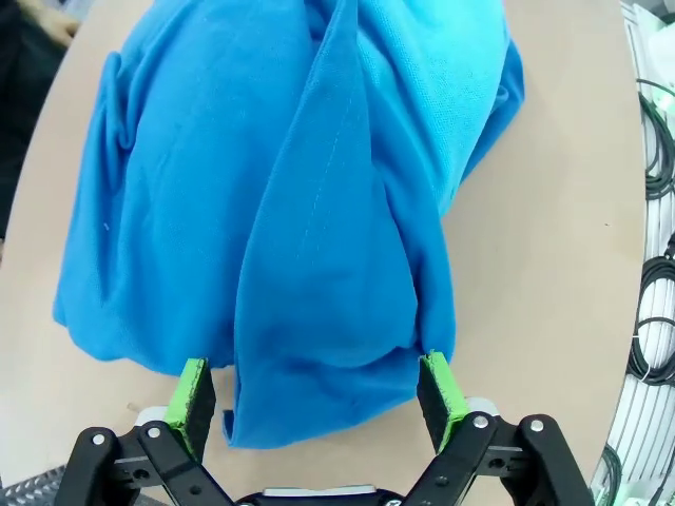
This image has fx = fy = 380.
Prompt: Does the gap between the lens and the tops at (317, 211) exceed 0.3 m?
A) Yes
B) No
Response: B)

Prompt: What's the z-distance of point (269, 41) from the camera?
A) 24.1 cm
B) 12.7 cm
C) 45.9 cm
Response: B)

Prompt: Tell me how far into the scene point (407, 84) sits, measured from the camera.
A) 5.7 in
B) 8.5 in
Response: A)

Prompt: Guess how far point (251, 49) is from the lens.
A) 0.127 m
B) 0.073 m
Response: A)

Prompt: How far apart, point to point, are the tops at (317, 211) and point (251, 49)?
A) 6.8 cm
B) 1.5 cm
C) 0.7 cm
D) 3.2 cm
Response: A)

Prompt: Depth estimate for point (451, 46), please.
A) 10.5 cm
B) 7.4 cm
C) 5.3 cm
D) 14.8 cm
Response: D)

